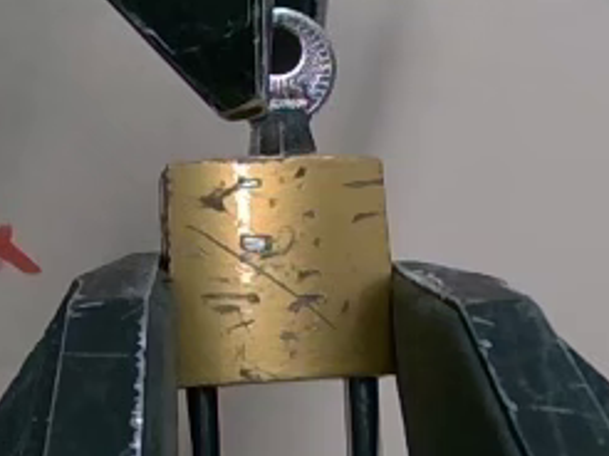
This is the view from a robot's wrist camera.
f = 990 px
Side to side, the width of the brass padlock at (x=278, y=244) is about 2.2 cm.
